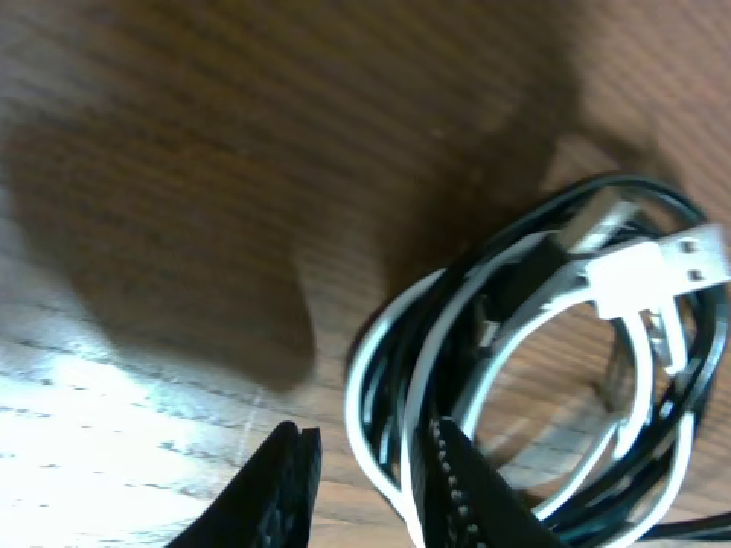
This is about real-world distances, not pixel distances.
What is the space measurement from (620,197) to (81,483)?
0.388ft

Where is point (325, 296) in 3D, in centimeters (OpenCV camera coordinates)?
(-0.8, 0.4, 9.8)

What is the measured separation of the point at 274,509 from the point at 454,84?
7.6 centimetres

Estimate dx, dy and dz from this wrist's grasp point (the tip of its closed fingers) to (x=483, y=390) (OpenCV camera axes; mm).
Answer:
(25, -10, 6)

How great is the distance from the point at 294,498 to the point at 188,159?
0.193 feet

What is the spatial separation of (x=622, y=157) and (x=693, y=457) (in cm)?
13.7

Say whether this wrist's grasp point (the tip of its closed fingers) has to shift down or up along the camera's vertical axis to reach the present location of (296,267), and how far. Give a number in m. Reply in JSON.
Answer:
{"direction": "up", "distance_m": 0.035}

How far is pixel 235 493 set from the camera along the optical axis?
0.065m

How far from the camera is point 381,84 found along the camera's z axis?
8.5 cm

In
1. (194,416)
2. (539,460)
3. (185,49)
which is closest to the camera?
(185,49)

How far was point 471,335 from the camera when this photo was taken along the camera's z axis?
104 millimetres

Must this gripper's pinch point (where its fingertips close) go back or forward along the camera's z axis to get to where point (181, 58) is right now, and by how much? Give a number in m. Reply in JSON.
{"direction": "back", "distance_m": 0.022}

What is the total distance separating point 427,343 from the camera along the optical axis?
101 millimetres

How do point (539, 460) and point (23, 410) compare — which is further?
point (539, 460)

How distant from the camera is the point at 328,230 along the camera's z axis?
0.304 ft

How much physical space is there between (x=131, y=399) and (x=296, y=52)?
0.069 meters

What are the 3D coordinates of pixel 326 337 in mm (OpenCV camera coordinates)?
(-8, 13, 102)

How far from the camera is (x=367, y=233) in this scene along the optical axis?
9.6cm

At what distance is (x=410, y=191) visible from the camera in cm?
9.6

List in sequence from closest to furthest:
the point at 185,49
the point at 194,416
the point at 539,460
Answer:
1. the point at 185,49
2. the point at 194,416
3. the point at 539,460

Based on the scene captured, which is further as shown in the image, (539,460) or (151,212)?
(539,460)

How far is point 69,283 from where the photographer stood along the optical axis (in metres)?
0.080

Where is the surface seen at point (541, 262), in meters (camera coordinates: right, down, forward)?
(0.034, -0.002, 0.097)

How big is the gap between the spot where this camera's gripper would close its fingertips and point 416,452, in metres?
0.012

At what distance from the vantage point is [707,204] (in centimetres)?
12.9

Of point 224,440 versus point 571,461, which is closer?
point 224,440

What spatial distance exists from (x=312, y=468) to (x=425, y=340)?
3.3 cm
